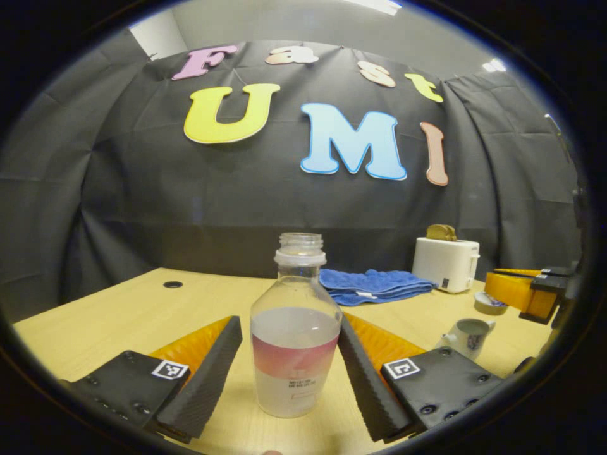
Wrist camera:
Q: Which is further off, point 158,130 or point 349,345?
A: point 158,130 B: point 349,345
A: A: point 158,130
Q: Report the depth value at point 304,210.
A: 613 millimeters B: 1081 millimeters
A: A: 613 millimeters
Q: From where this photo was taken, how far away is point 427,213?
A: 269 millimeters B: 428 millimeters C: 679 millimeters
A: C: 679 millimeters
